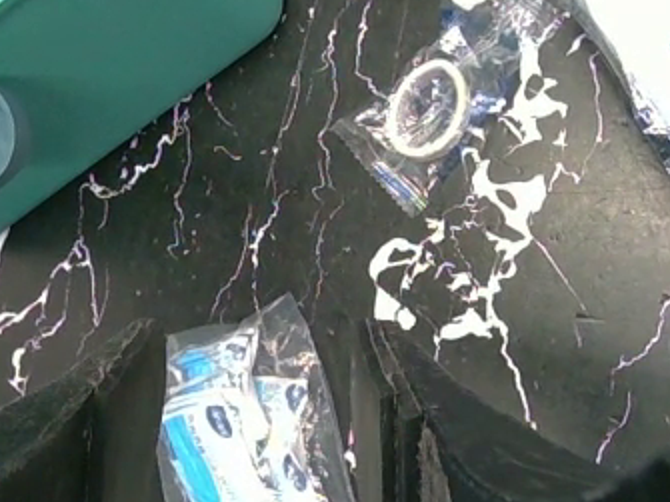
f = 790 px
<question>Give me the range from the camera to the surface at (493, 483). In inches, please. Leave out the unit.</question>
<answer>2.8</answer>
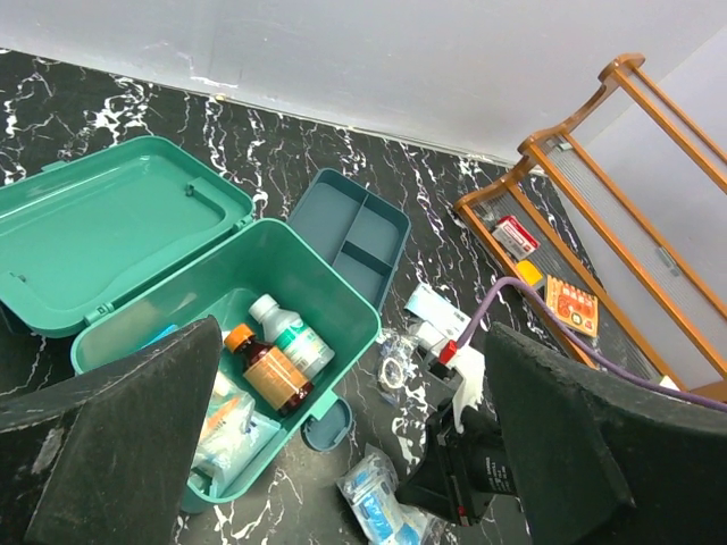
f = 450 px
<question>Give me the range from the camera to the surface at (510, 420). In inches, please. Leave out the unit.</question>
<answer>4.8</answer>
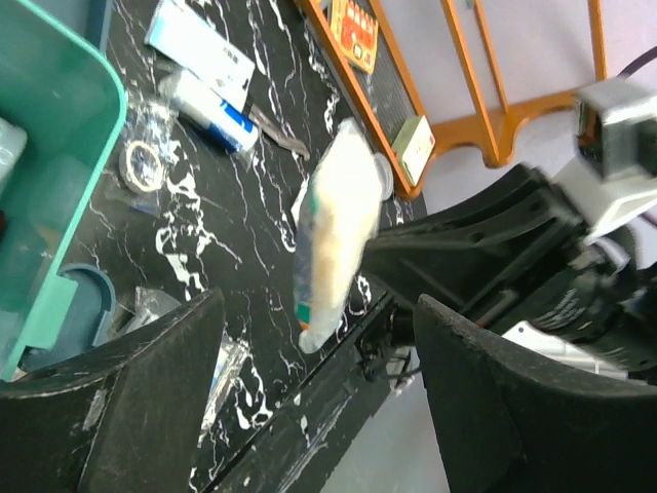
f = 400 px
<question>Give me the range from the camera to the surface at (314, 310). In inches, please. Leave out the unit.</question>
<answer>8.2</answer>
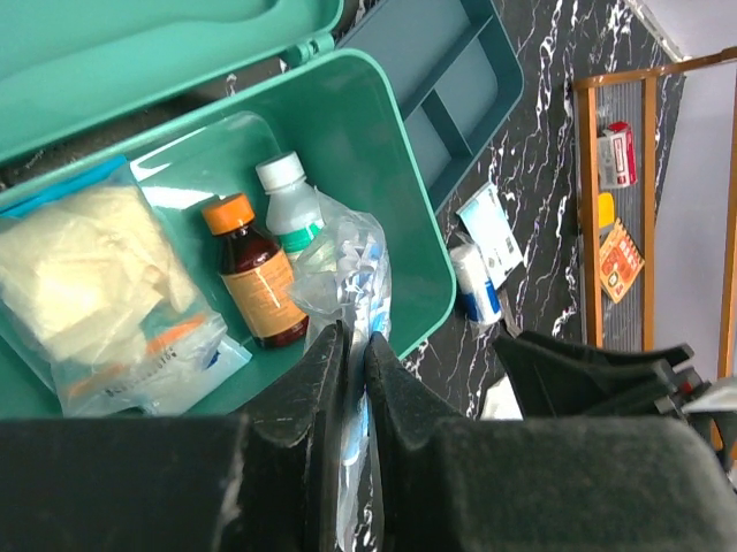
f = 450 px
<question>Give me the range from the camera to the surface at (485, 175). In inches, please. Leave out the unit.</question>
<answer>18.2</answer>
